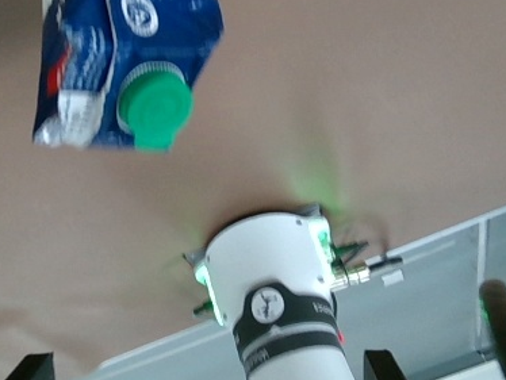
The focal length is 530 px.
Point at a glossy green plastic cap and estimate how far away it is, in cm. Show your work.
Pixel: (154, 107)
Endpoints: (132, 133), (183, 81)
Apparent span = √((183 - 132)² + (133 - 81)²) = 73 px
Real span ≈ 3.1 cm
Depth = focal length × real span / apparent span = 530 × 3.1 / 73 = 22.5 cm
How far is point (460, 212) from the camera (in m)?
0.77
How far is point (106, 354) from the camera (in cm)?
85.1
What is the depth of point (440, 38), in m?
0.50
